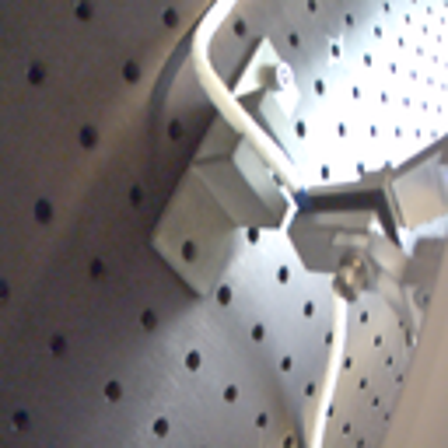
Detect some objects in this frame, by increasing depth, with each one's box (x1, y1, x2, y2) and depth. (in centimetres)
white cable: [192, 0, 301, 192], 12.6 cm
metal mounting bracket: [150, 38, 298, 294], 13.8 cm
metal screw: [270, 63, 294, 91], 16.2 cm

